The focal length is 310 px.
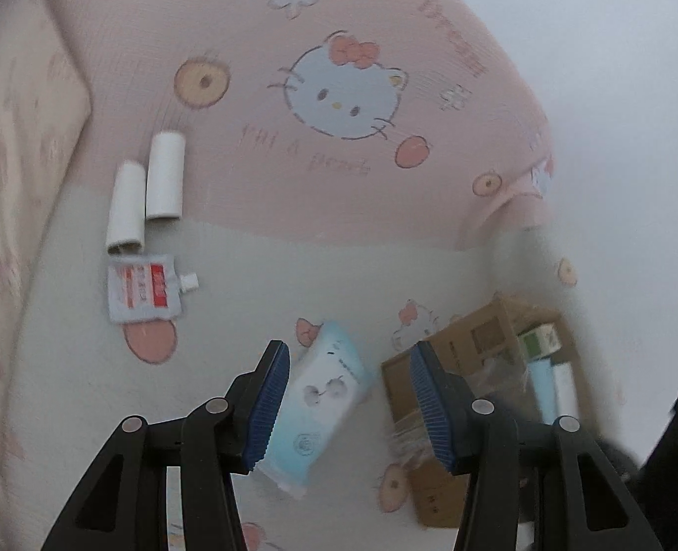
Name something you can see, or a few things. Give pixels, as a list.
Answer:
- cardboard box (479,386)

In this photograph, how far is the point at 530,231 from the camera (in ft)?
1.719

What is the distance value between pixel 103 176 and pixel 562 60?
964 mm

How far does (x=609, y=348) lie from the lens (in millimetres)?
427

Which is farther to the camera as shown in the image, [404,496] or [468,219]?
[468,219]

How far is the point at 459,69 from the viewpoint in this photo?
390mm

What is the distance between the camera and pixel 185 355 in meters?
0.259

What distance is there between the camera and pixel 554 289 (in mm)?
484

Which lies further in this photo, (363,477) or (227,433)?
(363,477)

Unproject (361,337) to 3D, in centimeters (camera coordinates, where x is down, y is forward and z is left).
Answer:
(8.4, 40.7, -3.0)

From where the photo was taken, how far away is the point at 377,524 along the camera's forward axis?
0.863 ft

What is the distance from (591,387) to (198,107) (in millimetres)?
771

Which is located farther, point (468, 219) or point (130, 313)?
point (468, 219)

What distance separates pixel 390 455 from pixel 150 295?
32.9 cm

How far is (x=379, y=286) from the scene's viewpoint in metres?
0.482

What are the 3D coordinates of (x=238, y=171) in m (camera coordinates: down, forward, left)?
(-0.132, 0.359, 0.130)

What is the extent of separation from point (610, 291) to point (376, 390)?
0.574m

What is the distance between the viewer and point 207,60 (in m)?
0.252
